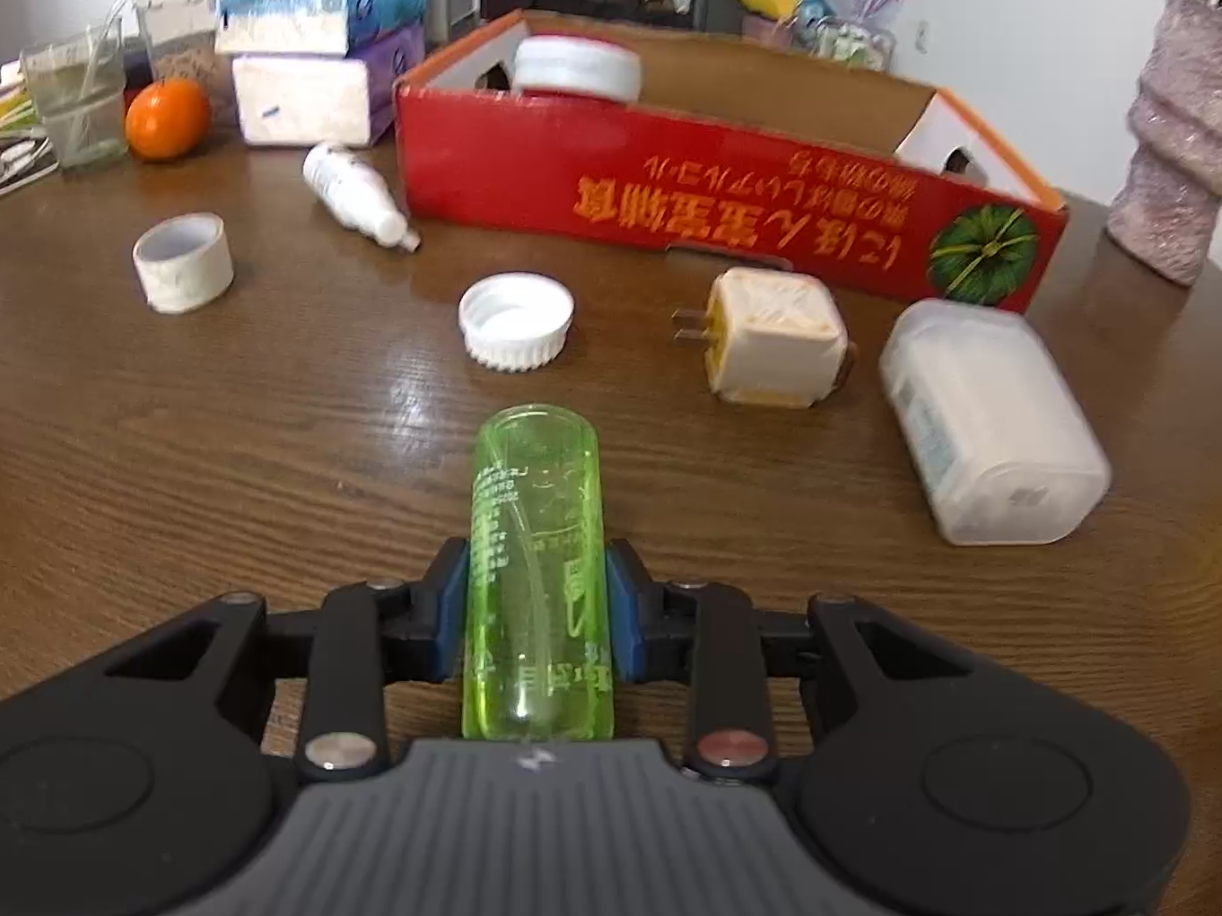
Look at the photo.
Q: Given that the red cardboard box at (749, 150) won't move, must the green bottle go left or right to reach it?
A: right
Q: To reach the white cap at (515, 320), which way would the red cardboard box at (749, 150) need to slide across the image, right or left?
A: left
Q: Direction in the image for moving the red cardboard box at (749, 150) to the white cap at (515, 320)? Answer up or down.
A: down
